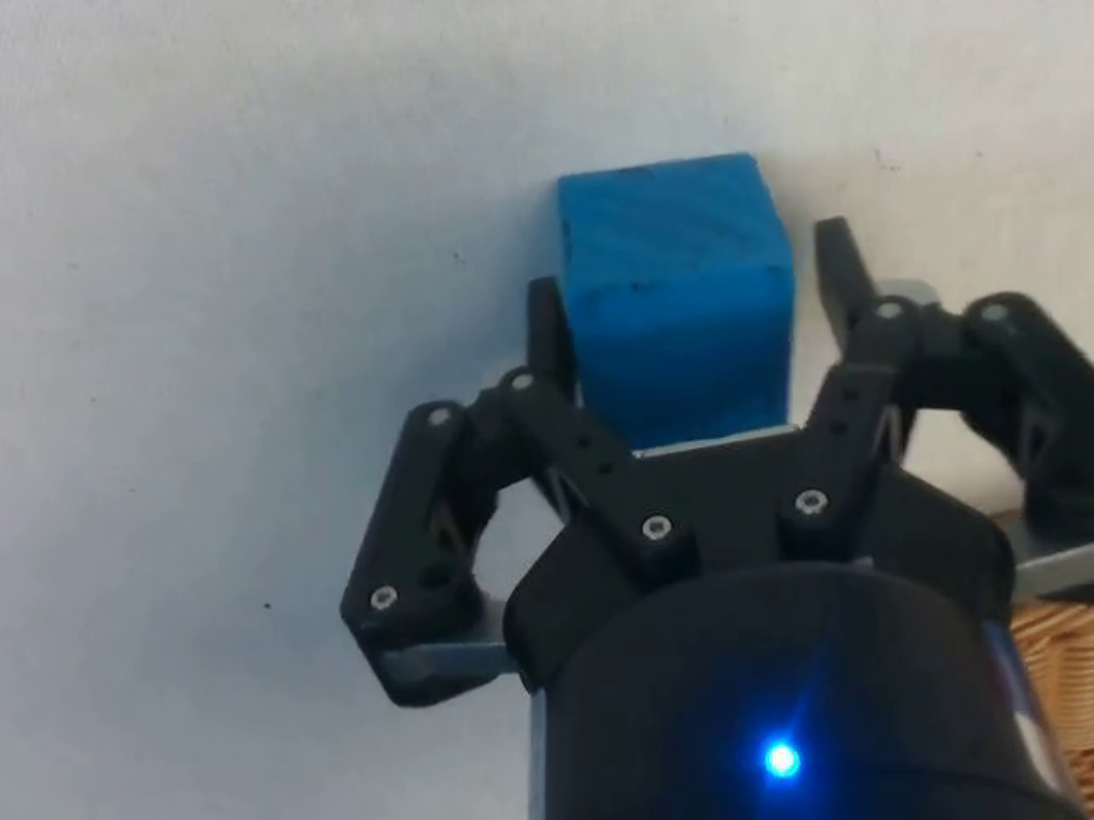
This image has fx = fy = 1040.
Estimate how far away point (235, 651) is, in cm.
37.6
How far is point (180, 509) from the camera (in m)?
0.328
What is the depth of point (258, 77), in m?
0.238
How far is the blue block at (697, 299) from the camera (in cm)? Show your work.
True span ≈ 4.8 cm
Edges: (569, 317), (794, 287)
Apparent span = √((794 - 569)² + (317 - 287)²) = 227 px
Distance from the camera = focal length × true span / apparent span = 1040 × 4.8 / 227 = 22.0 cm
